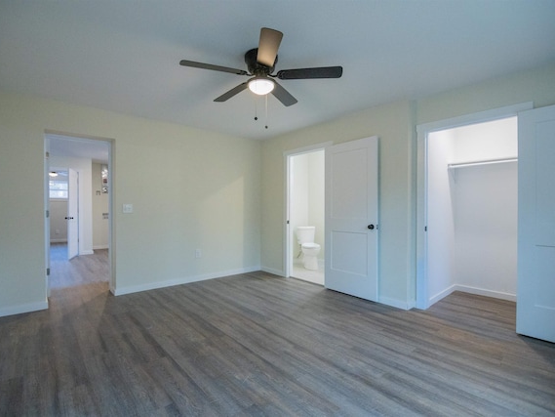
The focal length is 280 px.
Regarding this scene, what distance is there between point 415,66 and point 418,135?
37.7 inches

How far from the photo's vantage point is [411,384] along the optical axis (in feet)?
6.26

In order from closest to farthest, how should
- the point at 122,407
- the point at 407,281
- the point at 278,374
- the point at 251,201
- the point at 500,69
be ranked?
the point at 122,407 < the point at 278,374 < the point at 500,69 < the point at 407,281 < the point at 251,201

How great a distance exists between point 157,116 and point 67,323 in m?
2.67

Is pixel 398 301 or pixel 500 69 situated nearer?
pixel 500 69

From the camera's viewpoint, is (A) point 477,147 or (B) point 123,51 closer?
(B) point 123,51

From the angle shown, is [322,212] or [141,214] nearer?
[141,214]

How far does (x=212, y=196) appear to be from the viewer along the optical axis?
15.0 feet

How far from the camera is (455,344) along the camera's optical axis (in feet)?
8.17

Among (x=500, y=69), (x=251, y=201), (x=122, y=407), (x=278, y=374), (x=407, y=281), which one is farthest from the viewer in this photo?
(x=251, y=201)

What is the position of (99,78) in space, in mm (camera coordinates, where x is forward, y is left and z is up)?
(2618, 1710, 1247)

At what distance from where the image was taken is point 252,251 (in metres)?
5.12

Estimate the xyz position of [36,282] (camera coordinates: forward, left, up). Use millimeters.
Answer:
(3082, 2756, -847)

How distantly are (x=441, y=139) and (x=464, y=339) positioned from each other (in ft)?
7.65

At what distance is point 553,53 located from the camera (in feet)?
7.69

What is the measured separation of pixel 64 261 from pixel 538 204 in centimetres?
769

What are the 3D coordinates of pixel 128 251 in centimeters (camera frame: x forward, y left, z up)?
(374, 205, -59)

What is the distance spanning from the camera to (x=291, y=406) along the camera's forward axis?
1.67m

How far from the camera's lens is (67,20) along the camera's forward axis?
5.91ft

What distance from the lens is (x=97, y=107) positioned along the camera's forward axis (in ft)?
11.2

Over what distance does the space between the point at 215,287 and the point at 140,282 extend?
3.38ft

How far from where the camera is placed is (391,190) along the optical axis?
135 inches

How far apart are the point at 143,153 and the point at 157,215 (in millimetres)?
888
